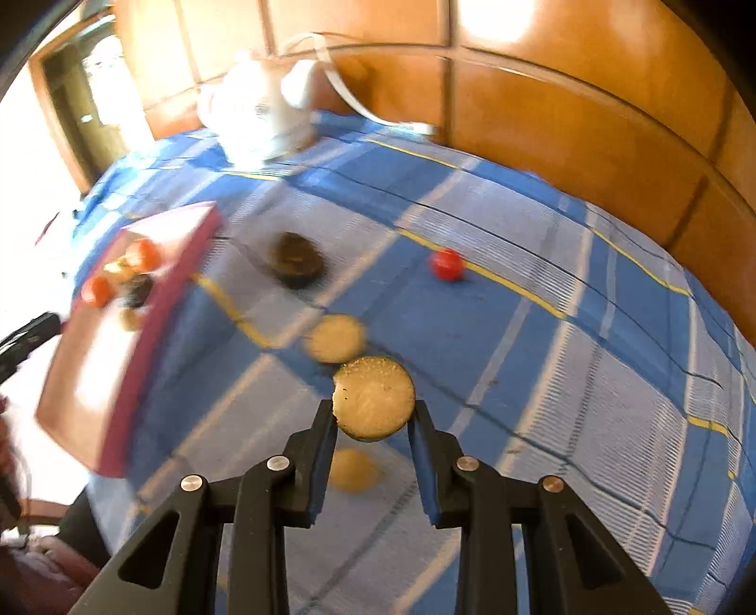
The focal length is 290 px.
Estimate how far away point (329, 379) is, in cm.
18.9
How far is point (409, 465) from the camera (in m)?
0.158
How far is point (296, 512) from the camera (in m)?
0.065
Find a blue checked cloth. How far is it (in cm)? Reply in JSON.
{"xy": [543, 377], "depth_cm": 17.8}
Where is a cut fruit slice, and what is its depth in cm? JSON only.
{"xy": [374, 397], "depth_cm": 11.0}
